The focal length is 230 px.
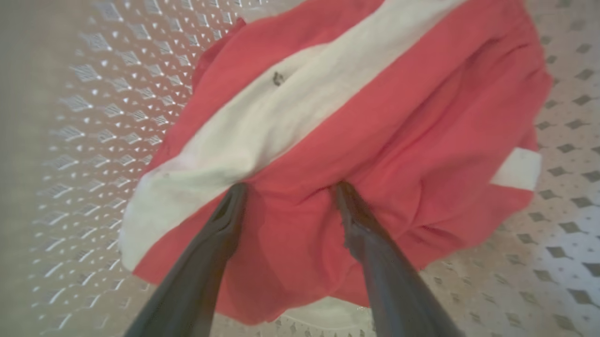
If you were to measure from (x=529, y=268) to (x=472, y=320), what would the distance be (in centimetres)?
4.1

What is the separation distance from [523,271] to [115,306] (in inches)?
8.55

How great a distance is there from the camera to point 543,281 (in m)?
0.10

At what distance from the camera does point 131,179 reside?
0.398 feet

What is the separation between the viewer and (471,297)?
12.8 centimetres

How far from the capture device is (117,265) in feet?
0.41

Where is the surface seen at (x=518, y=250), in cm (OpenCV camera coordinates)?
(11.8, 4.7, 11.7)

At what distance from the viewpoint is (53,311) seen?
0.09 meters

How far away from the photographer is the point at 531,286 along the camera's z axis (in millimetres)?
105

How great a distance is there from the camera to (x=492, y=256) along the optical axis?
0.13 m

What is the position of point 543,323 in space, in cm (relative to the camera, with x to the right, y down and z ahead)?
(11.0, 7.2, 9.4)

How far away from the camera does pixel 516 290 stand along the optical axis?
0.11m

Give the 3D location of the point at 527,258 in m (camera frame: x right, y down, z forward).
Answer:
(0.118, 0.049, 0.112)

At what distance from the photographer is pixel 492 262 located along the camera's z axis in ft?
0.41
